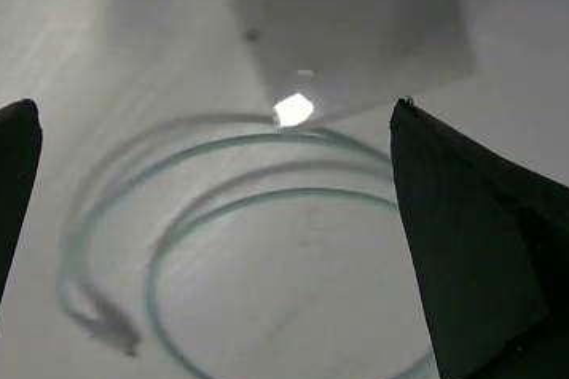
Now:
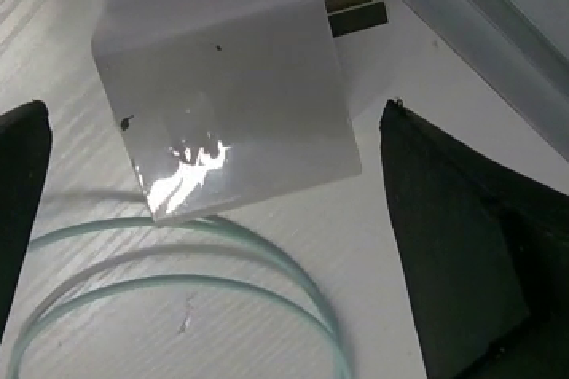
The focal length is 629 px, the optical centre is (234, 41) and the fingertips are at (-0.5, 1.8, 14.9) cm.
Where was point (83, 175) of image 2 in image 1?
[208, 95]
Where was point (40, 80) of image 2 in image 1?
[169, 3]
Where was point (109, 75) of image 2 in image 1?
out of view
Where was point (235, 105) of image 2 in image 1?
[352, 14]
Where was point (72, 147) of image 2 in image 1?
[197, 67]
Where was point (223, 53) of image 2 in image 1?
out of view
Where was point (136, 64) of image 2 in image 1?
out of view
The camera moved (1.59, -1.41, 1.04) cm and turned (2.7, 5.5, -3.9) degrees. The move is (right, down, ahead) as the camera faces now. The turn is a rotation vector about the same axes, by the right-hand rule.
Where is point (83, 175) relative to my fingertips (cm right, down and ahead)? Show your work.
Same point in image 1: (208, 95)
Lens distortion: small
With the camera's turn undone = (208, 95) rotated by (-2.7, -5.5, 3.9) degrees = (142, 122)
Disparity in x = 142 - 83 = 59 px
Pixels from centre = 142 - 234 = -92 px
Depth = (focal length * move right - pixels from centre * move ahead) / disparity = (629 * 1.59 - (-92) * 1.04) / 59 = (1000.11 - (-95.68)) / 59 = 1095.79 / 59 = 18.6 cm
Right of the camera = (x - centre x) * depth / focal length = (83 - 234) * 18.6 / 629 = -4.5 cm
Down from the camera = (y - centre y) * depth / focal length = (175 - 41) * 18.6 / 629 = 4.0 cm
Offset = (right, down, depth) - fingertips = (-4.5, 4.0, 18.6) - (-0.5, 1.8, 14.9) = (-4.0, 2.2, 3.7) cm
Would closing now pinch that exact spot? no
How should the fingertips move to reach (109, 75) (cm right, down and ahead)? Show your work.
Same point in image 1: out of view, so can't triangulate
Estimated depth ≈ 14.7 cm
Right of the camera = (x - centre x) * depth / focal length = (109 - 234) * 14.7 / 629 = -2.9 cm
Down from the camera = (y - centre y) * depth / focal length = (75 - 41) * 14.7 / 629 = 0.8 cm
Offset = (right, down, depth) - fingertips = (-2.9, 0.8, 14.7) - (-0.5, 1.8, 14.9) = (-2.4, -1.0, -0.2) cm
Would closing now pinch that exact spot? maybe
